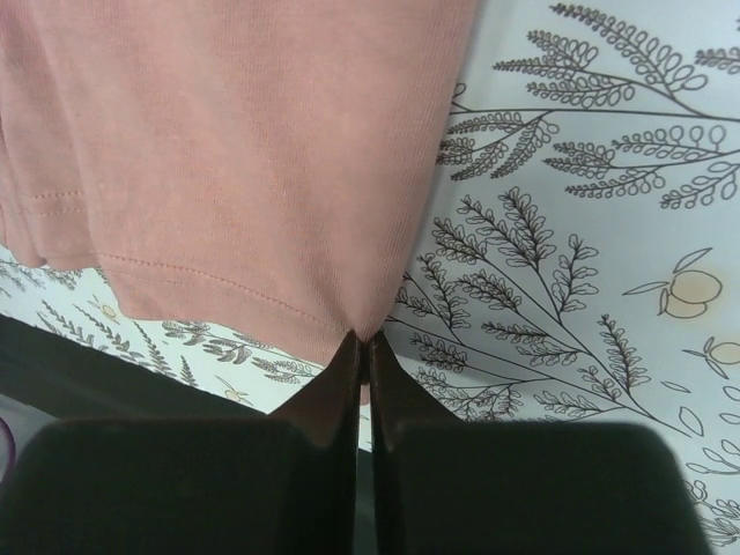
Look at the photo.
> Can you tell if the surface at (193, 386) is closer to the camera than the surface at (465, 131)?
No.
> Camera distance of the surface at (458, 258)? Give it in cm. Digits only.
12.0
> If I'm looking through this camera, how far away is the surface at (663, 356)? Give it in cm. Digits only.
11.2
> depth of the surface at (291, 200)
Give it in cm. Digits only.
12.8
